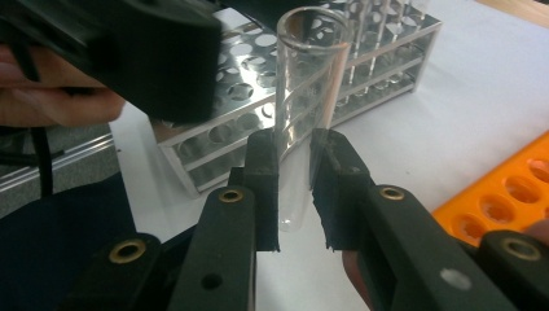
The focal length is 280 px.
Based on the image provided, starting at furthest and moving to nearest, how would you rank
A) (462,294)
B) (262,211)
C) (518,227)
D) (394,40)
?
(394,40)
(518,227)
(262,211)
(462,294)

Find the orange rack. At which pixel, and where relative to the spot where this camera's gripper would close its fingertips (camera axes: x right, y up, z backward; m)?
(512, 195), offset (0.132, -0.017, -0.052)

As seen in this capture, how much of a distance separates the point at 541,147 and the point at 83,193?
40.4 cm

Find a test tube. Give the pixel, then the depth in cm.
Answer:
(304, 97), 7.0 cm

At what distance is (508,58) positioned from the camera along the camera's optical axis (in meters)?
0.307

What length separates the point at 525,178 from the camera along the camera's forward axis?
6.48 inches

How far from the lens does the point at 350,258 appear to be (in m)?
0.084

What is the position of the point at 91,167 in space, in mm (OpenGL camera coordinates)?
(-744, -51, -1138)

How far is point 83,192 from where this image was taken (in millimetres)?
310

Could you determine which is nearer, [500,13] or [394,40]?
[394,40]

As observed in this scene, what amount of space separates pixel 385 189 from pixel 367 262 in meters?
0.020

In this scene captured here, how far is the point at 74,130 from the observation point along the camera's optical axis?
4.181 feet

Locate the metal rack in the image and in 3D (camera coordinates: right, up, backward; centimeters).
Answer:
(253, 75), at (-1.6, 5.9, -20.8)

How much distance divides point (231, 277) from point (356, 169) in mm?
45

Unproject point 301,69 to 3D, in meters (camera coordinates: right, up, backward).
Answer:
(0.006, 0.020, -0.065)

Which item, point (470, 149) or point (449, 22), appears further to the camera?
point (449, 22)

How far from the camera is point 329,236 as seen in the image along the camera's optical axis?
84 millimetres

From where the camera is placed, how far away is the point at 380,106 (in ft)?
0.914

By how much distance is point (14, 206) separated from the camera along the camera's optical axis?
1.058 m
